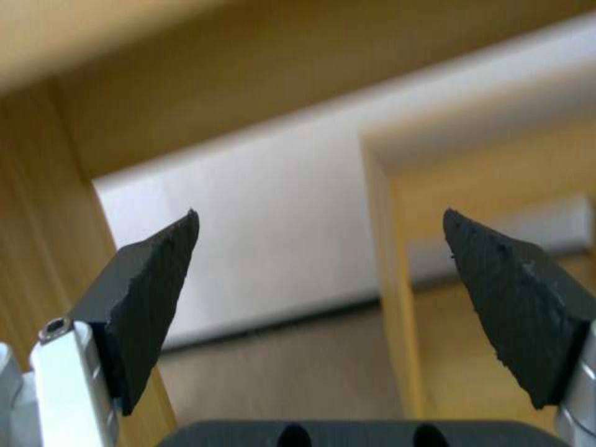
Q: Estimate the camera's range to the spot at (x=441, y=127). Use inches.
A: 21.2 in
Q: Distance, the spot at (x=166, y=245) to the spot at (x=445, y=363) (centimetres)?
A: 71.1 cm
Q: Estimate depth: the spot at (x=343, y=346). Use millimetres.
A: 1022 mm
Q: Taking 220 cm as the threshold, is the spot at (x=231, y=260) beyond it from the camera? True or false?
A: False
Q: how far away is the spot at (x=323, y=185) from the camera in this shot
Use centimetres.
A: 95.0 cm
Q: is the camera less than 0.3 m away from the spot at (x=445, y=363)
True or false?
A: False
